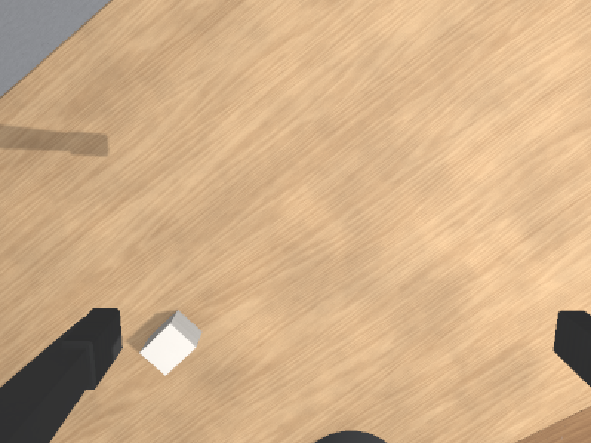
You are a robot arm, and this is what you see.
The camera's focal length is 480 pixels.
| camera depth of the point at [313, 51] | 322 millimeters. |
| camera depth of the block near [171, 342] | 350 millimeters. |
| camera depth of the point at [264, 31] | 319 millimeters. |
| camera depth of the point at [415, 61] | 324 millimeters. |
